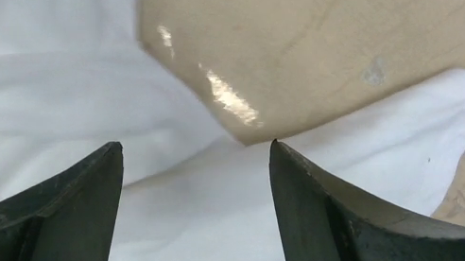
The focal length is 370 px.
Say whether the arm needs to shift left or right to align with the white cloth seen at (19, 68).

Left

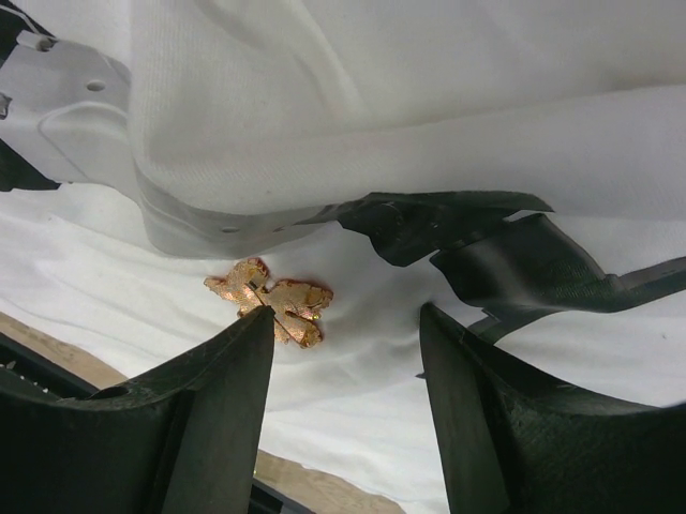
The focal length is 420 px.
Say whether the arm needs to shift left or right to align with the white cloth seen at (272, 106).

Left

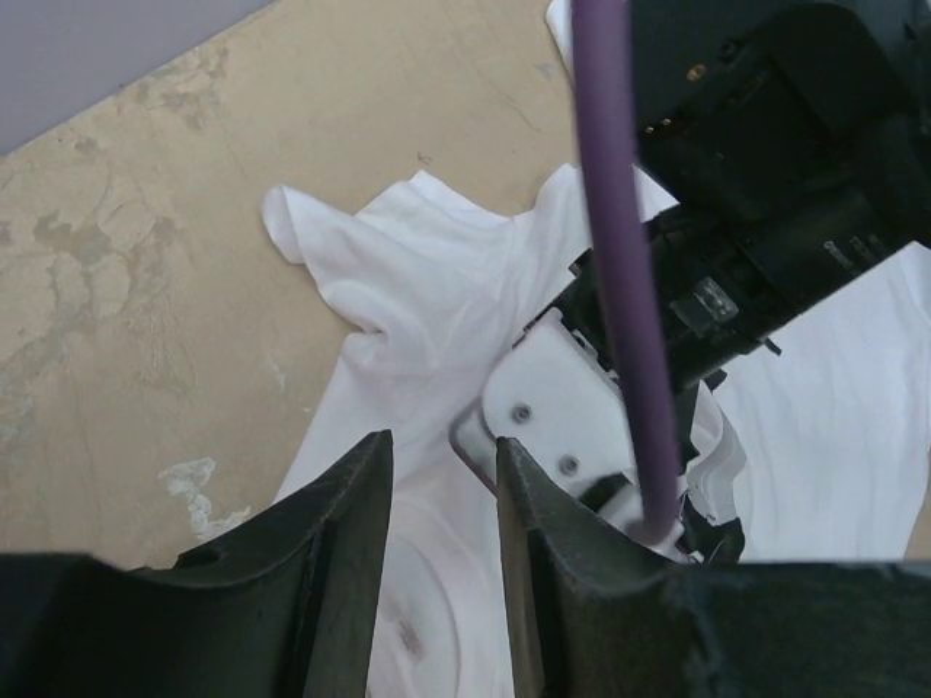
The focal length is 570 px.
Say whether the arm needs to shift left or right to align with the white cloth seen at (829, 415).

Right

